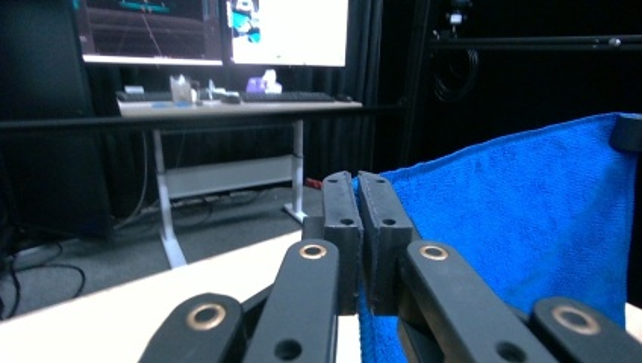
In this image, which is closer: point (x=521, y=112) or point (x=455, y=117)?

In the comparison between point (x=521, y=112) and point (x=455, y=117), the closer to the camera is point (x=521, y=112).

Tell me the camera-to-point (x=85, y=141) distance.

Along the camera's viewing axis, point (x=85, y=141) is 1.28 m out.

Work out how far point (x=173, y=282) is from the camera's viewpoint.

The depth of point (x=173, y=282) is 0.47 m.

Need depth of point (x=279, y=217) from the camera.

In camera coordinates, point (x=279, y=217) has a depth of 2.01 m.

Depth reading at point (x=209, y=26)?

The range from the camera to point (x=209, y=26) is 1.50 m.

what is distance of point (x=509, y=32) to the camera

The range from the camera to point (x=509, y=32) is 1.23 m.

